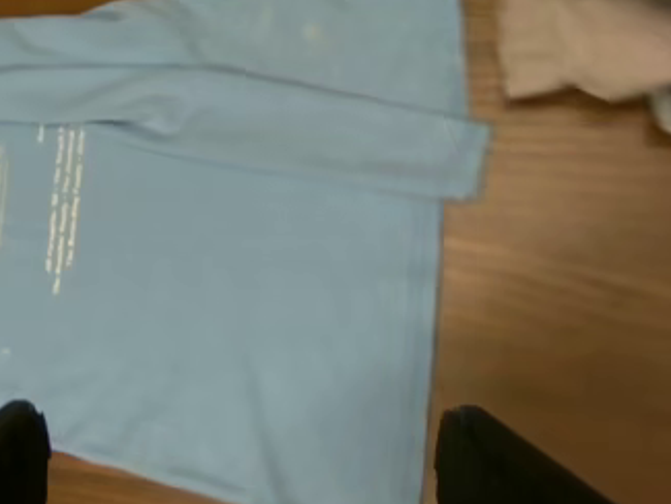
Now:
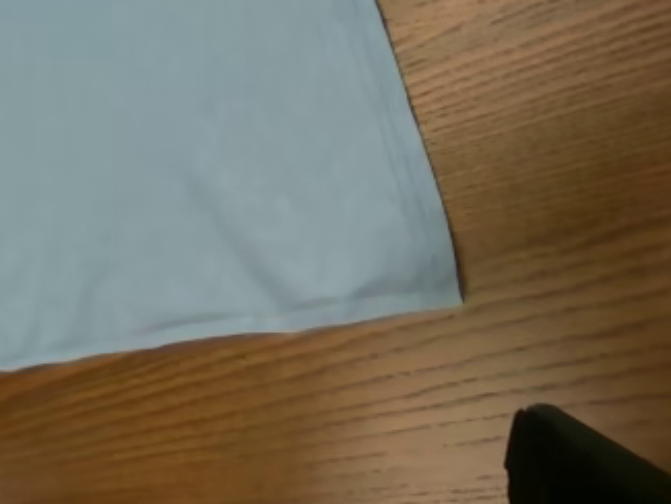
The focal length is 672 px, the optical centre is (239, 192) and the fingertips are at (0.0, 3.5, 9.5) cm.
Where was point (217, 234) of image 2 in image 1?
[253, 428]
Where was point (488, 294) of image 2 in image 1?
out of view
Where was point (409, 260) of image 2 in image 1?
out of view
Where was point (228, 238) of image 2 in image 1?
[259, 435]
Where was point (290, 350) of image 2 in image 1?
out of view
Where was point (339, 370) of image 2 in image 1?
out of view
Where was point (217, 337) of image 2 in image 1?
[219, 500]
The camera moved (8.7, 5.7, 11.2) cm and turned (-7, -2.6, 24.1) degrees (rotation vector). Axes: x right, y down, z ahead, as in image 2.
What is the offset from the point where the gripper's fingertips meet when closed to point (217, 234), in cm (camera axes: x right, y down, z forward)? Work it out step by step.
Match in image 1: (253, 428)
Lens distortion: small
Without the rotation = (253, 428) rotated by (7, 2.6, -24.1) degrees = (358, 311)
Shift in x = 358 - 217 = 141 px
Pixels from centre = 358 - 239 = 119 px
Depth = (focal length * move right - pixels from centre * move ahead) / shift = (672 * 8.7 - 119 * 11.2) / 141 = (5846.4 - 1332.8) / 141 = 4513.6 / 141 = 32.0 cm
Right of the camera = (x - centre x) * depth / focal length = (217 - 239) * 32.0 / 672 = -1.0 cm
Down from the camera = (y - centre y) * depth / focal length = (234 - 192) * 32.0 / 672 = 2.0 cm
From the fingertips = (right, down, depth) - fingertips = (-1.0, 2.0, 32.0) - (0.0, 3.5, 9.5) = (-1.0, -1.5, 22.5) cm
Would closing now pinch that exact spot? no
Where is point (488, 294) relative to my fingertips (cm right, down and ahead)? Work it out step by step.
Match in image 1: out of view, so can't triangulate
Estimated depth ~ 28.2 cm
Right of the camera = (x - centre x) * depth / focal length = (488 - 239) * 28.2 / 672 = 10.4 cm
Down from the camera = (y - centre y) * depth / focal length = (294 - 192) * 28.2 / 672 = 4.3 cm
From the fingertips = (right, down, depth) - fingertips = (10.4, 4.3, 28.2) - (0.0, 3.5, 9.5) = (10.4, 0.8, 18.7) cm
Would closing now pinch that exact spot? no
